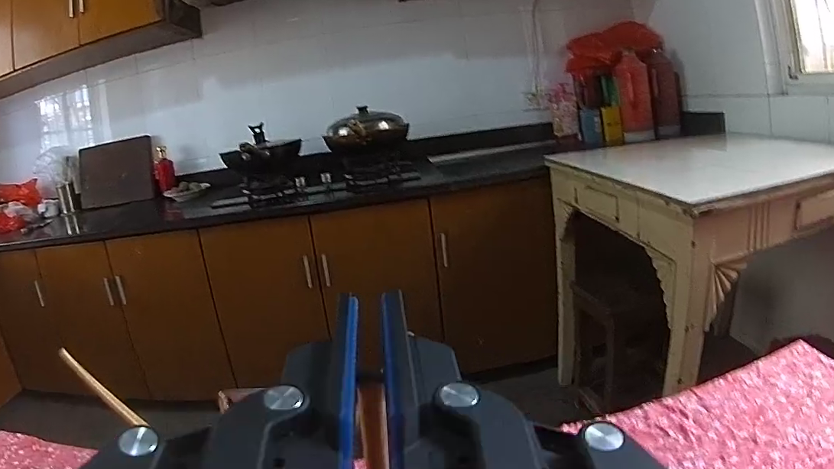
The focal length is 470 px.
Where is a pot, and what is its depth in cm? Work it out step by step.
Location: (364, 132)
Edges: (326, 130), (409, 127)
Size in the image = √((409 - 326)² + (130 - 127)²) = 83 px
Physical size ≈ 29.0 cm
Distance from the camera = focal length · physical size / size in the image = 470 · 29.0 / 83 = 164.2 cm
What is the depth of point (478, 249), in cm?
144.6
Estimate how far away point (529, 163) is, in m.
1.49
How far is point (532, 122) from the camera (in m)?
1.93
